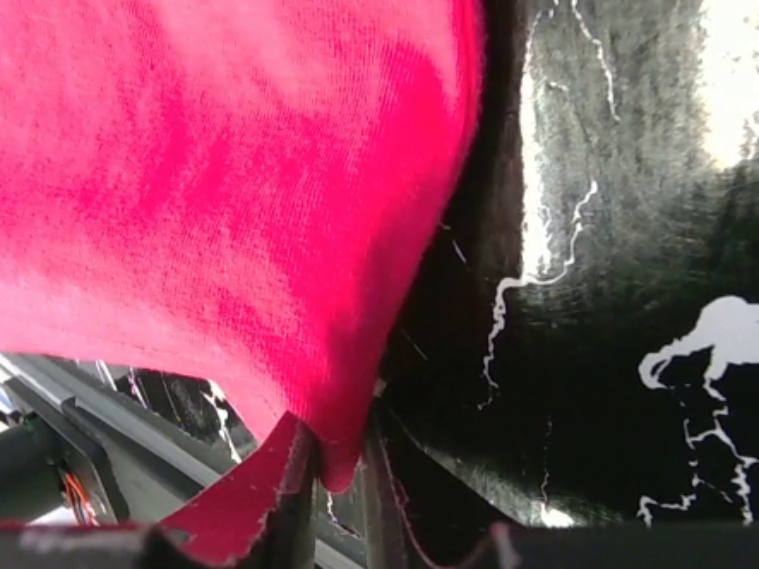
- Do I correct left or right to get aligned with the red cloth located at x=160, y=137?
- left
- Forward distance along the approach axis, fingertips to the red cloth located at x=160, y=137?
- 0.028 m
